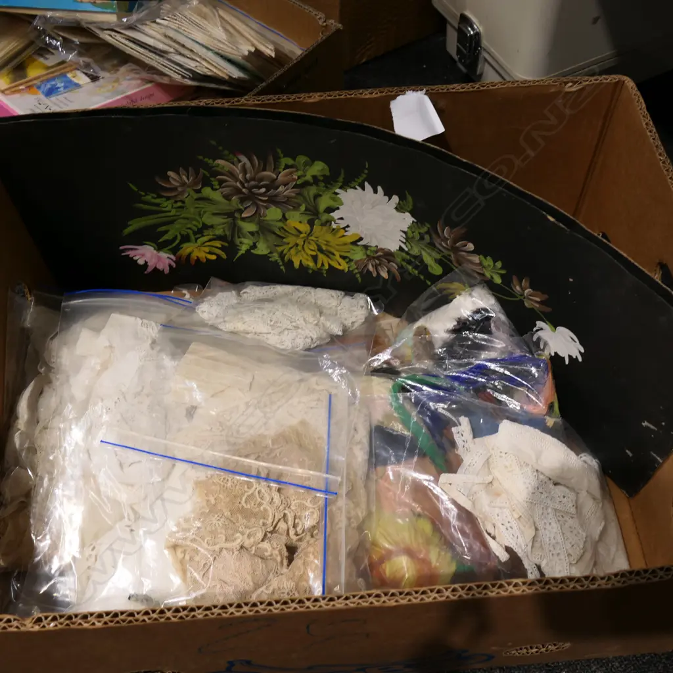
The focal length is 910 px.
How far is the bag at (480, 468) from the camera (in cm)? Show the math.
Edges: (363, 536), (621, 536)
Actual size: about 19.2 cm
Apparent size = 621 - 363 = 258 px
Distance from the camera = focal length * actual size / apparent size = 910 * 19.2 / 258 = 67.7 cm
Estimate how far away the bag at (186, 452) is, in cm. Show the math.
Edges: (6, 447), (368, 447)
Actual size: about 26.2 cm
Apparent size = 368 - 6 = 362 px
Distance from the camera = focal length * actual size / apparent size = 910 * 26.2 / 362 = 65.9 cm
